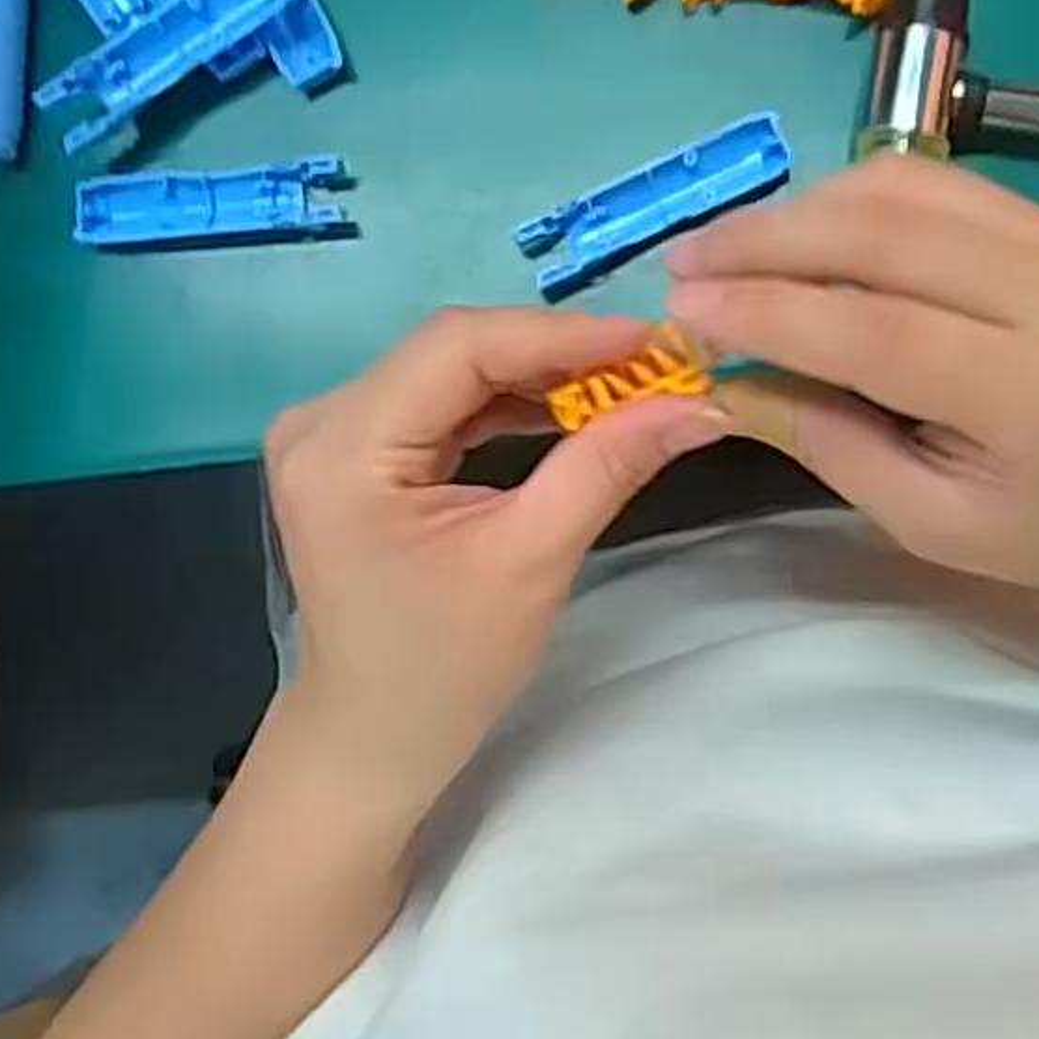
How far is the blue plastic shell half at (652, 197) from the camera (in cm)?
34.0
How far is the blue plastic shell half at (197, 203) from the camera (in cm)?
35.4
